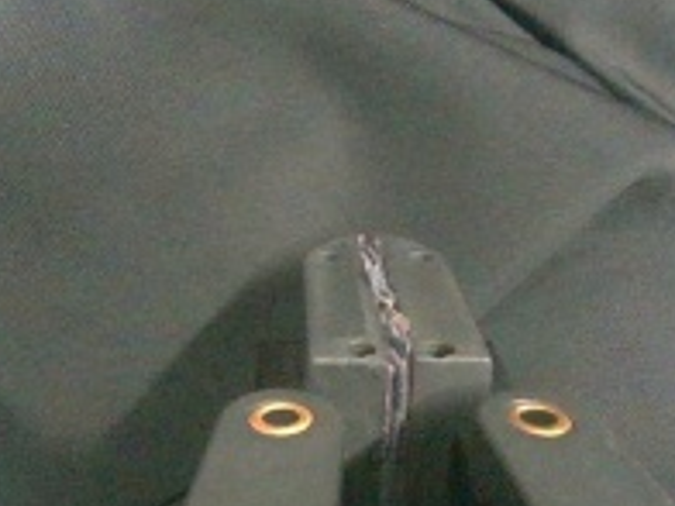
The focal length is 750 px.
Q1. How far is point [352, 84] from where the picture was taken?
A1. The z-distance from the camera to point [352, 84] is 17 cm.

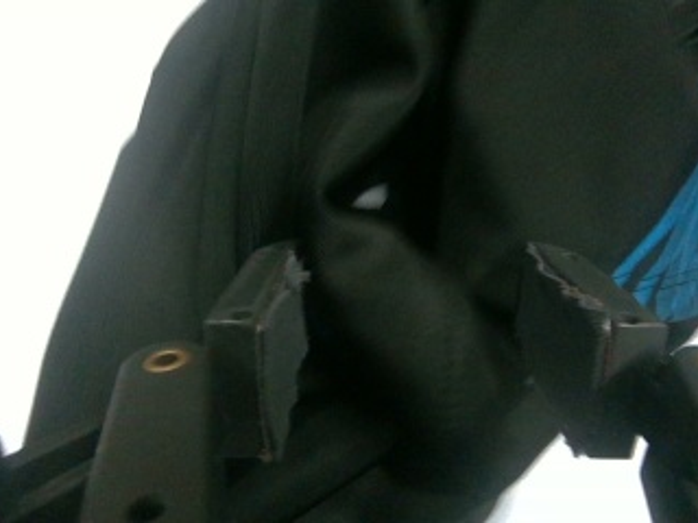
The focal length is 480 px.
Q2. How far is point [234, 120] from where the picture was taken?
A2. The z-distance from the camera to point [234, 120] is 11 cm.

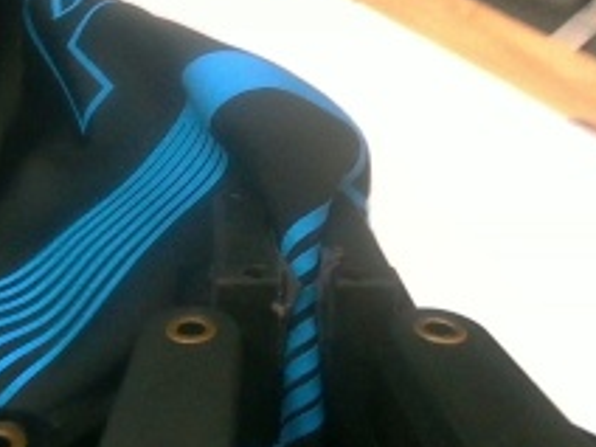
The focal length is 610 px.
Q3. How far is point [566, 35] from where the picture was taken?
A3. The z-distance from the camera to point [566, 35] is 148 cm.

